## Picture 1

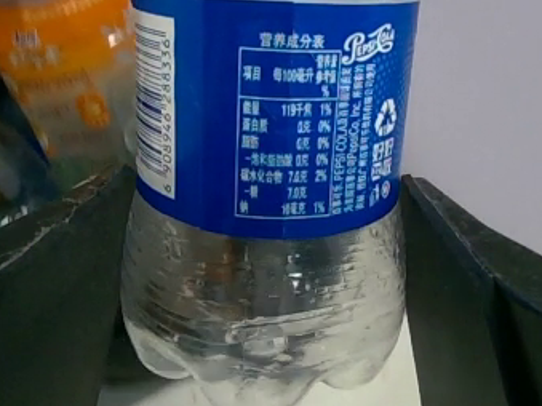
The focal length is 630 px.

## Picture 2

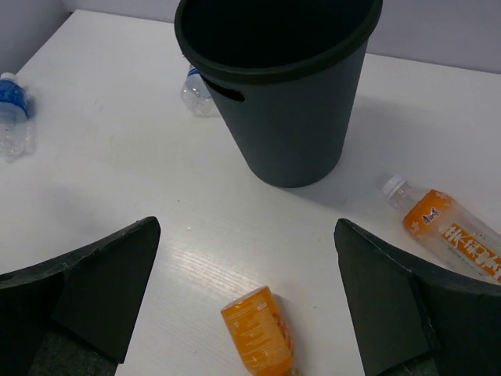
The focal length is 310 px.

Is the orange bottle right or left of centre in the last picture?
right
